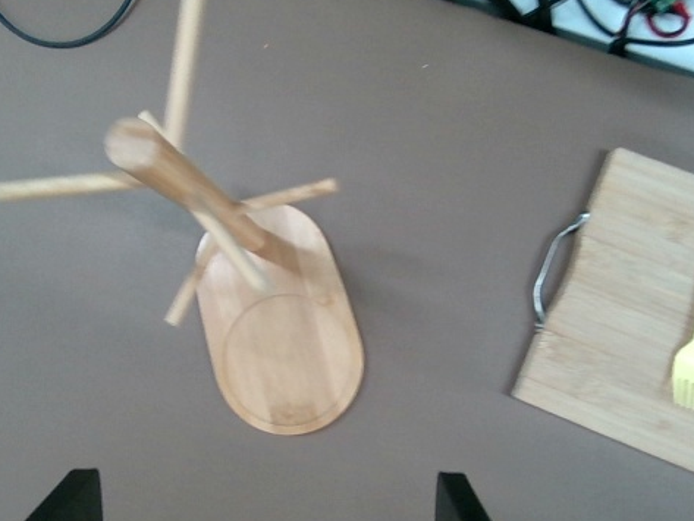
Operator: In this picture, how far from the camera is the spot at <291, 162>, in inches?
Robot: 21.5 inches
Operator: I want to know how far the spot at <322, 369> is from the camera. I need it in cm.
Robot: 51.4 centimetres
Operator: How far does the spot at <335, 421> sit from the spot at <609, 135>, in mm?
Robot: 360 millimetres
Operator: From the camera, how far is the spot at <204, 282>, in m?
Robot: 0.527 metres
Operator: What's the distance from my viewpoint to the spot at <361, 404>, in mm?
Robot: 517 millimetres
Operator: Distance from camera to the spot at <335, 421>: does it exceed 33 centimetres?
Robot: Yes
